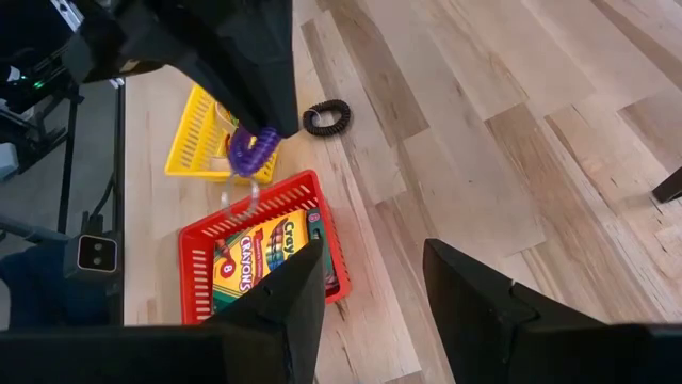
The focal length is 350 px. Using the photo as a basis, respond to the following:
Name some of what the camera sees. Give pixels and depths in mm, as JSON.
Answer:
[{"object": "black coil keychain", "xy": [326, 116], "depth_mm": 389}]

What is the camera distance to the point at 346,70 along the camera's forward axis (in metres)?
0.401

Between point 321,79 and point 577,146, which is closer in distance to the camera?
point 577,146

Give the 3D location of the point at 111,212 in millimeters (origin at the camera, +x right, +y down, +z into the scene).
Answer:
(-321, 25, 464)

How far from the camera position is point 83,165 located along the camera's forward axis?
6.959 feet

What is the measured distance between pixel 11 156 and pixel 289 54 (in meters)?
1.005

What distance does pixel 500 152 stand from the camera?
0.989 feet

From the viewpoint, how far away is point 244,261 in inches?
12.30

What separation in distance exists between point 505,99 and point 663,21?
13.4cm

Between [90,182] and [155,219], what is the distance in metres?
2.048

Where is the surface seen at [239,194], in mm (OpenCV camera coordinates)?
(-126, 0, 398)

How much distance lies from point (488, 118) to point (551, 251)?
0.417 feet

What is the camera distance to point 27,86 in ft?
2.206

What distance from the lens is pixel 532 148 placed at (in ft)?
0.958

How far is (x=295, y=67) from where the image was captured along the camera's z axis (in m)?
0.436

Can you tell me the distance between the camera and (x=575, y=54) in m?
0.305

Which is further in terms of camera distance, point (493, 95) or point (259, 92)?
point (493, 95)

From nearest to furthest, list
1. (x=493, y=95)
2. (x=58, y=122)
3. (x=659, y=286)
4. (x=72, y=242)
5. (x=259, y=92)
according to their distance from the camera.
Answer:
(x=259, y=92), (x=659, y=286), (x=493, y=95), (x=72, y=242), (x=58, y=122)
